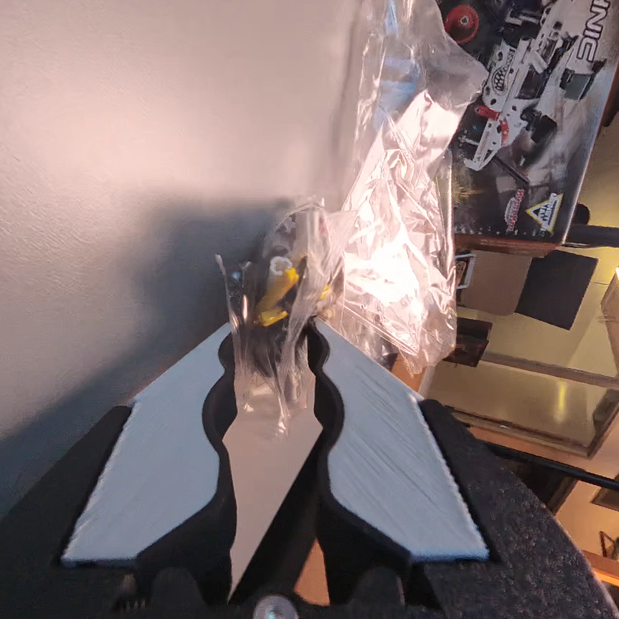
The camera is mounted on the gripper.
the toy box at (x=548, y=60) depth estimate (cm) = 34.4
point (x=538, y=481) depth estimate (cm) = 485.1
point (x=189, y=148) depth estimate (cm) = 12.4
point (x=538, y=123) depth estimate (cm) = 34.5
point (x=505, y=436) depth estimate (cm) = 463.0
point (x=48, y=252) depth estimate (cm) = 8.6
